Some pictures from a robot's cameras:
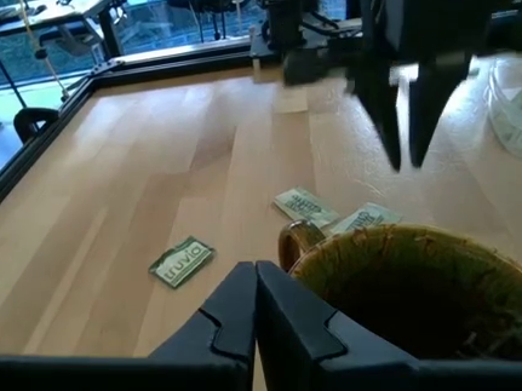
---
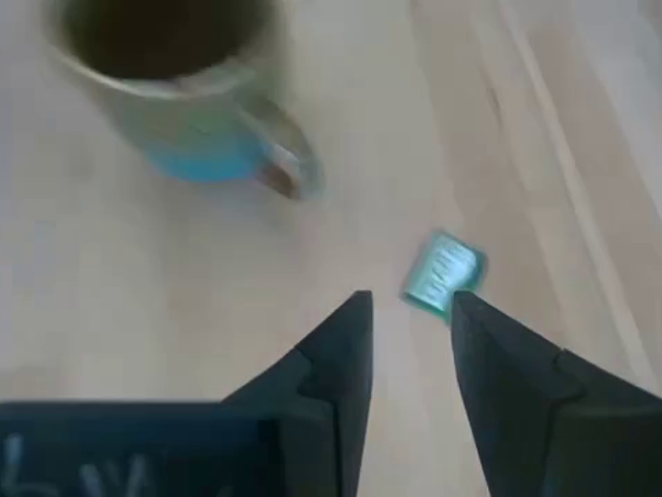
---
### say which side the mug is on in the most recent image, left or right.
left

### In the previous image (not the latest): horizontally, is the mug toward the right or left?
right

